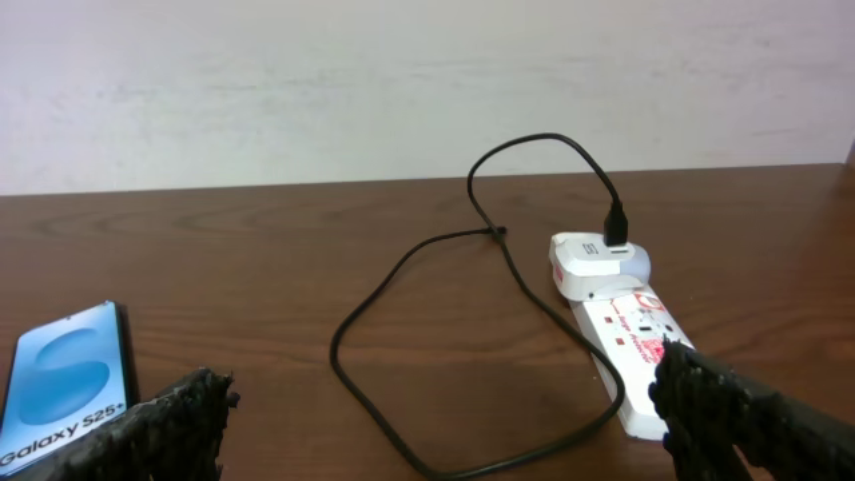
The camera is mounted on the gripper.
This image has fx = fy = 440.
The phone at (72,376) is located 35.1 cm from the end effector's fingertips.
The forward offset of the white adapter at (601,274) from the gripper's fingertips along the tool axis is 21.3 cm.
The lateral offset of the white adapter at (601,274) from the gripper fingertips is 13.2 cm right.
